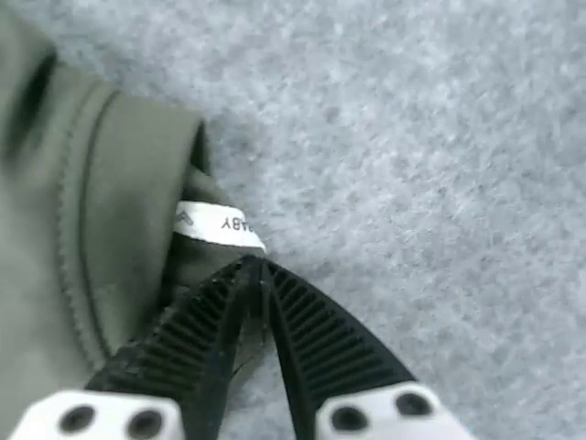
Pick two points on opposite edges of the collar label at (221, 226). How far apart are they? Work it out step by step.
Real span ≈ 1.1 cm
Opposite edges: (218, 243), (226, 205)
Span in the image = √((226 − 218)² + (243 − 205)²) = 39 px
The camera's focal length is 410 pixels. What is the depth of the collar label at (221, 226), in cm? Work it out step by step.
Distance = focal length × real span ÷ span in the image = 410 × 1.1 ÷ 39 = 11.6 cm
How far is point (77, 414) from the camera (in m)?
0.073
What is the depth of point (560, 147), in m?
0.123
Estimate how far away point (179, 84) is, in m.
0.107
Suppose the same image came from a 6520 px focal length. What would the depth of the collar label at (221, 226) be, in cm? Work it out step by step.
Distance = focal length × real span ÷ span in the image = 6520 × 1.1 ÷ 39 = 183.9 cm
